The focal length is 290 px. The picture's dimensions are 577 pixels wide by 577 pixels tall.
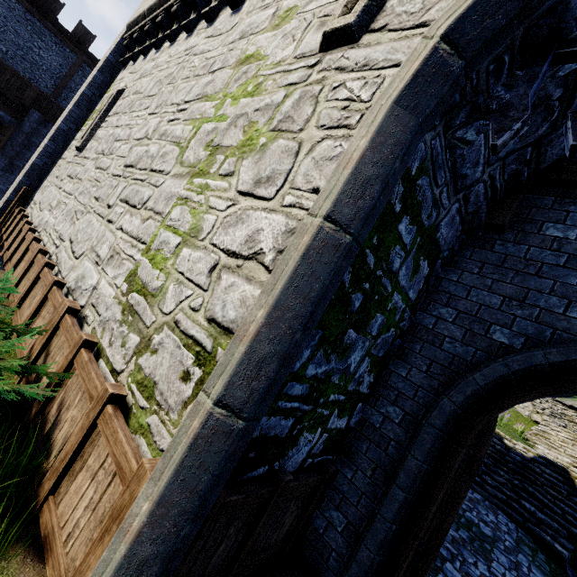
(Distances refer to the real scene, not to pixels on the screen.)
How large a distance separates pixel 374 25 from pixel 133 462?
171 inches

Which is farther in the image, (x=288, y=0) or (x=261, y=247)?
(x=288, y=0)

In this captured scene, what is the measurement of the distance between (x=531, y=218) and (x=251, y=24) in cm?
530

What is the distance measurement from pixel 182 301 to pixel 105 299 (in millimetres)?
1672

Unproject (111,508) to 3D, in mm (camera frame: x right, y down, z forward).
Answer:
(-1223, 1521, 1991)

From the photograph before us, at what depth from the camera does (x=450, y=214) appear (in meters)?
3.43

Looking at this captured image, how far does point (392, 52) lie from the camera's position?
99.2 inches

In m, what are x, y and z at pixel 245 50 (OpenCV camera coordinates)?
(-0.67, -3.76, 4.54)

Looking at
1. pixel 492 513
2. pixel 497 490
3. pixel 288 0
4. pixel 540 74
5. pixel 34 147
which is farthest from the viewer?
pixel 34 147

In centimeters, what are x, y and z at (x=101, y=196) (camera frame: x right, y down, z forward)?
(-366, -181, 564)

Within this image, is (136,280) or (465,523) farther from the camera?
(465,523)

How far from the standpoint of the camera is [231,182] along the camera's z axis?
10.3ft

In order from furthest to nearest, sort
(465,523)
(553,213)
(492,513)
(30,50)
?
(30,50) → (492,513) → (465,523) → (553,213)

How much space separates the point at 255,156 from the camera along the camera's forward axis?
3070mm

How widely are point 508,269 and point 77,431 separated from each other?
496 cm

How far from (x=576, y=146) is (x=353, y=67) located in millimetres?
1926

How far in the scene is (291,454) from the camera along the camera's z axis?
288 centimetres

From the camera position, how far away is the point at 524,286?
11.4ft

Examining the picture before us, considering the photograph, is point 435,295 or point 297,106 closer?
point 297,106

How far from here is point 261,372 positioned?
180 centimetres

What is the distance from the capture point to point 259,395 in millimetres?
1789

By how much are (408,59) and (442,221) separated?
73.1 inches

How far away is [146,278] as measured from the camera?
10.9ft
